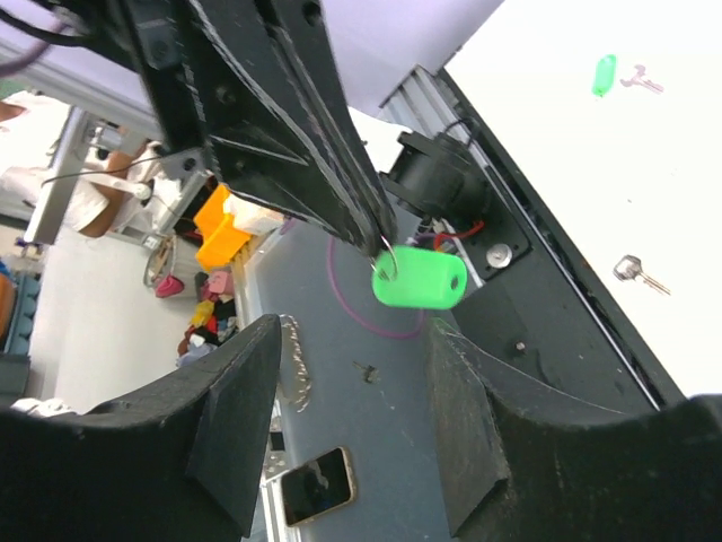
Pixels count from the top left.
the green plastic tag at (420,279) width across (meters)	0.022
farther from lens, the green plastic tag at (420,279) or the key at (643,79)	key
